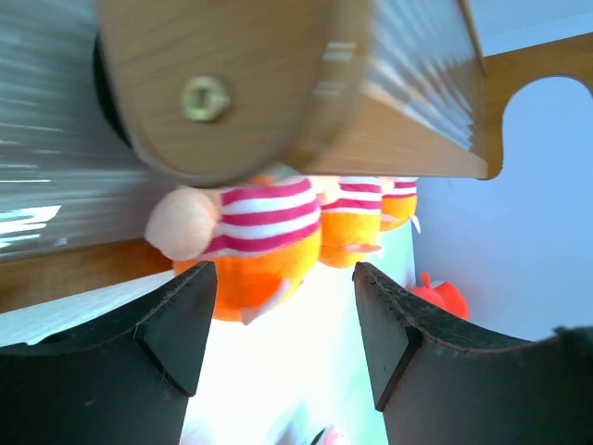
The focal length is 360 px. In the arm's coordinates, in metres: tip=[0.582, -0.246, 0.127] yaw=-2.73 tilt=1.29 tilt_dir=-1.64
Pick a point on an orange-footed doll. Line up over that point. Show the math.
Orange-footed doll: at (258, 232)
Going straight down, the gripper lands at: (233, 268)
Gap right in the picture: about 0.005 m
Gap up in the picture: about 0.016 m
Picture right, in the arm's axes = (cos(yaw), sin(yaw)) = (cos(-2.73), sin(-2.73)) = (-0.916, -0.400)
Picture up, in the arm's axes = (-sin(yaw), cos(yaw)) = (0.400, -0.916)
Move = gap right * picture right + gap up * picture up = 0.005 * (-0.916, -0.400) + 0.016 * (0.400, -0.916) = (0.002, -0.017) m
Goal = tip + move = (0.582, -0.246) + (0.002, -0.017) = (0.584, -0.263) m
Length of the move = sqrt(0.002^2 + (-0.017)^2) = 0.017 m
Lined up before the move (within 0.02 m)? 0.017 < 0.02, so yes
